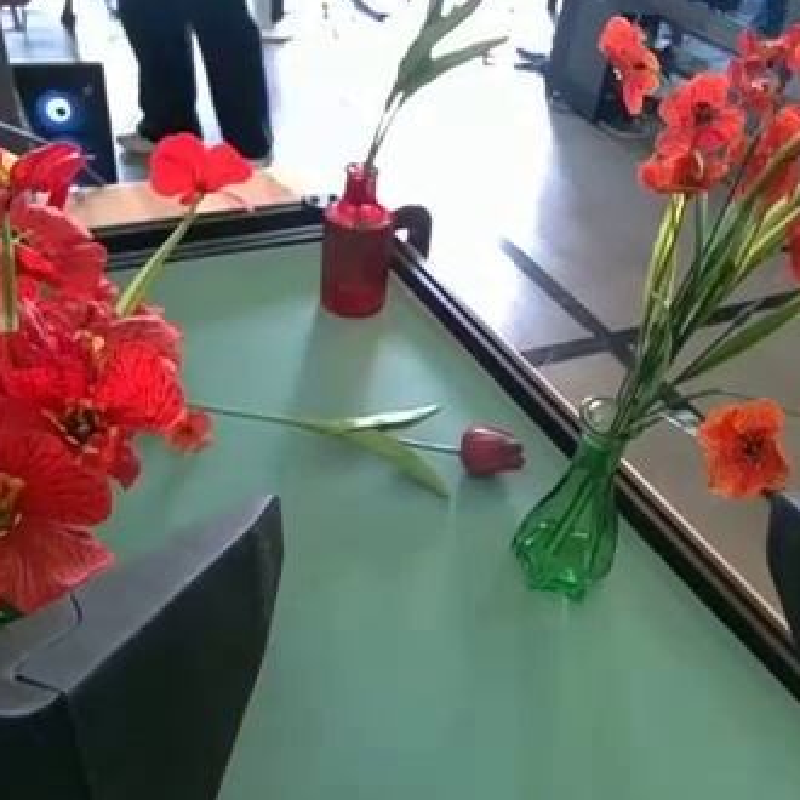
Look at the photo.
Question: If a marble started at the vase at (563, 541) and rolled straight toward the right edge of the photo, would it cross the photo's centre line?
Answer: No.

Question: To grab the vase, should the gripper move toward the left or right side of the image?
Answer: Right.

